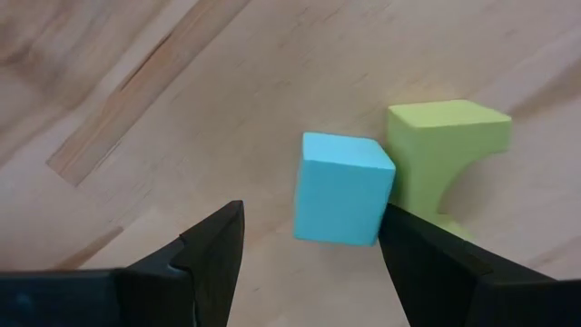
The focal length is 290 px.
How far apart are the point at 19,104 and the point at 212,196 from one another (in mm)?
86

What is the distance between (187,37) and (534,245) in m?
0.178

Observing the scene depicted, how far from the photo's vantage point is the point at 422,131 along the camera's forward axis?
0.090 metres

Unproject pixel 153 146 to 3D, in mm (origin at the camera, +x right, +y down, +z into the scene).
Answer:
(-59, -8, 125)

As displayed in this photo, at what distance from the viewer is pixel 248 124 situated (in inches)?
4.72

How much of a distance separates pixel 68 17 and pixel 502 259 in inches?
6.08

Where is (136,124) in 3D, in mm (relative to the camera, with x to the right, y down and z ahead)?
(-65, -17, 121)

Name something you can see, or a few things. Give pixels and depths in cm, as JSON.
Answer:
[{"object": "cyan cube", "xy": [343, 189], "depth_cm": 9.4}, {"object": "green arch block", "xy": [446, 149], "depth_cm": 9.2}]

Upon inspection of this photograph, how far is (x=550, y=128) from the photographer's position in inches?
4.57

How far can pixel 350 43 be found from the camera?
0.349 feet

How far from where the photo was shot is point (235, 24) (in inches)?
4.14

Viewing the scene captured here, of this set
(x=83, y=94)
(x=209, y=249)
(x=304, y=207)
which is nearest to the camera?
(x=209, y=249)

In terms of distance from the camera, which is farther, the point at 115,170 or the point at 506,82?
the point at 115,170

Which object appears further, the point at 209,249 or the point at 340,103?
the point at 340,103

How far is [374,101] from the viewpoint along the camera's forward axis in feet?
0.374

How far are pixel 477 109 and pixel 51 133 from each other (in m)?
0.168

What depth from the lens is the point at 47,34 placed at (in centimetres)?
10.8

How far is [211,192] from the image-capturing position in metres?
0.133
